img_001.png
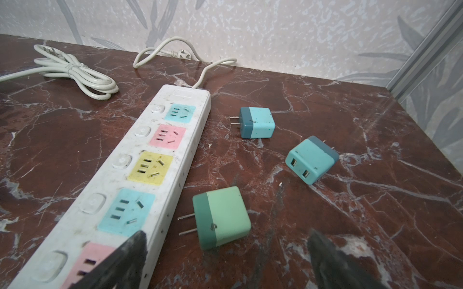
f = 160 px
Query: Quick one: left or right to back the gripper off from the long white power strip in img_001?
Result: Right
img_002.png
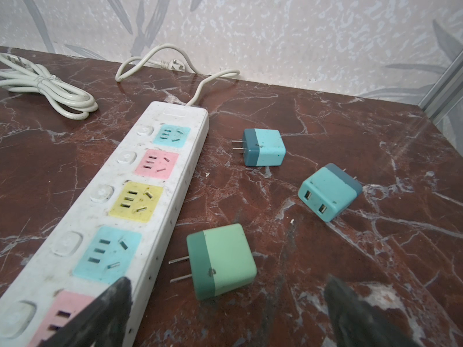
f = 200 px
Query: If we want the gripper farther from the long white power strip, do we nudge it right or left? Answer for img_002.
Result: Right
